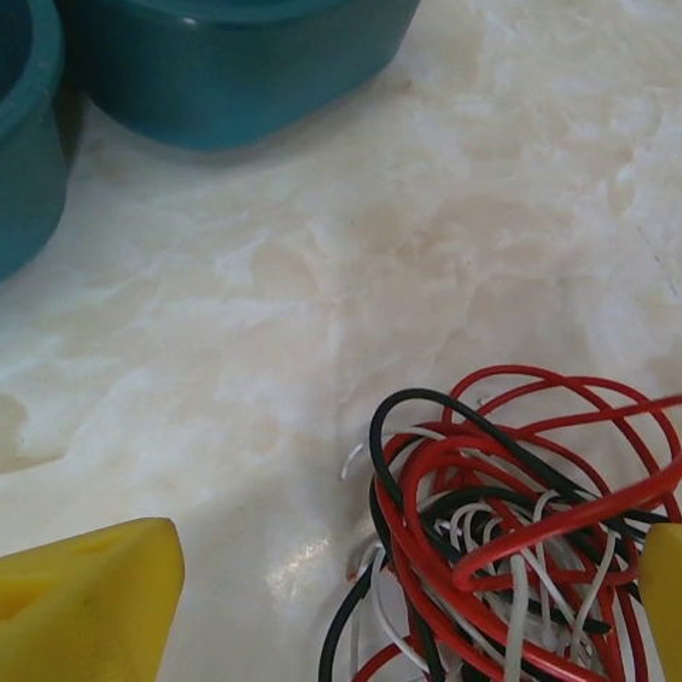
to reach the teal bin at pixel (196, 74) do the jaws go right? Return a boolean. False
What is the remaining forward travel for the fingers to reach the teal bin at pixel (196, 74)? Around 11.0 cm.
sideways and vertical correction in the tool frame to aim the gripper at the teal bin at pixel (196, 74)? Left: 6.3 cm and up: 7.2 cm.
